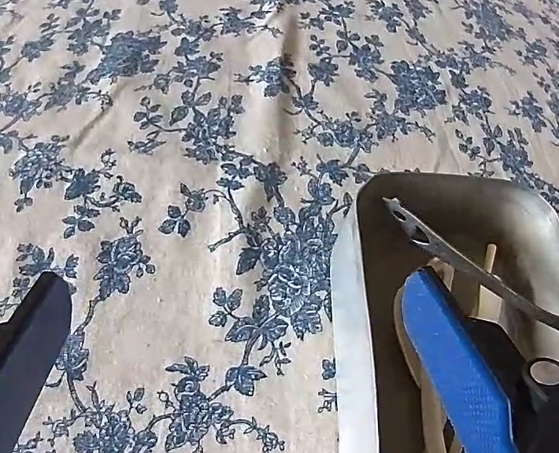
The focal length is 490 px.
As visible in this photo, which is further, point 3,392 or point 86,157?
point 86,157

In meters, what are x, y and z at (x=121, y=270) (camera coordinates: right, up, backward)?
(-0.081, -0.024, -0.241)

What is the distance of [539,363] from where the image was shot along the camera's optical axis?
0.083 metres

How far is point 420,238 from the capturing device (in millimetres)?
252

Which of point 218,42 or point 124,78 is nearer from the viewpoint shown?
point 124,78

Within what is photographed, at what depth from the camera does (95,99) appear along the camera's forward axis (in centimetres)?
30.5

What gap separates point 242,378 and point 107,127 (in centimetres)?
18.0

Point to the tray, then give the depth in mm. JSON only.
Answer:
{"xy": [350, 320], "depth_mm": 202}

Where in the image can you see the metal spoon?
(468, 265)

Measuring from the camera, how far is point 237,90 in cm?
33.2

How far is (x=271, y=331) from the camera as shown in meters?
0.236

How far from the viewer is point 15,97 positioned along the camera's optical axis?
0.964 feet

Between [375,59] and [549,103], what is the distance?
17.5 centimetres

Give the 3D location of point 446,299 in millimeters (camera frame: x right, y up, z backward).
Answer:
(37, -17, -104)

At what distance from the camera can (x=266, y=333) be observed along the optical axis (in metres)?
0.235

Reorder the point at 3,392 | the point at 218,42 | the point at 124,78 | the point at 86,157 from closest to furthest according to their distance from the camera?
the point at 3,392, the point at 86,157, the point at 124,78, the point at 218,42

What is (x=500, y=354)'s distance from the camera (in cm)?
8.8

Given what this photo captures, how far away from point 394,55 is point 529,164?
0.148m

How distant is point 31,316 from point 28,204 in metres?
0.185
